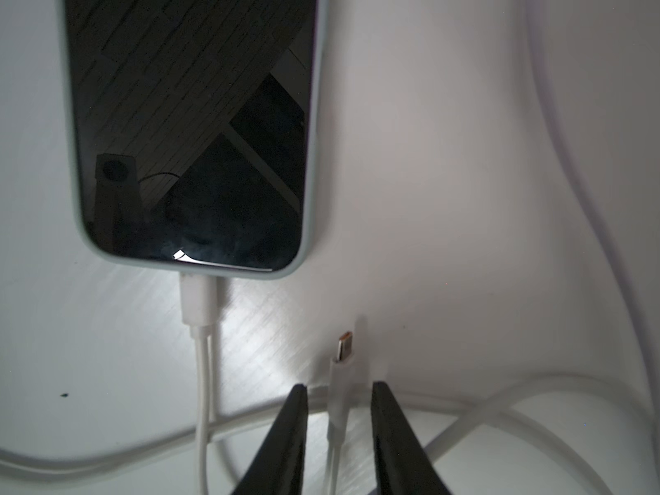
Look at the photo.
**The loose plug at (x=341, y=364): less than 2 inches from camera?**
nope

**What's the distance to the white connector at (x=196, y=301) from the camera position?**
3.9 inches

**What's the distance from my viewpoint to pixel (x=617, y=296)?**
3.6 inches

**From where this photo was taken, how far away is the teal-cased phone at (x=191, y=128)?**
3.3 inches

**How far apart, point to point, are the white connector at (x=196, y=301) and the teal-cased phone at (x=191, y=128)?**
2.1 inches

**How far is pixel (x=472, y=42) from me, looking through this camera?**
3.2 inches

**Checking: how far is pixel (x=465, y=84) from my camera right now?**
3.3 inches

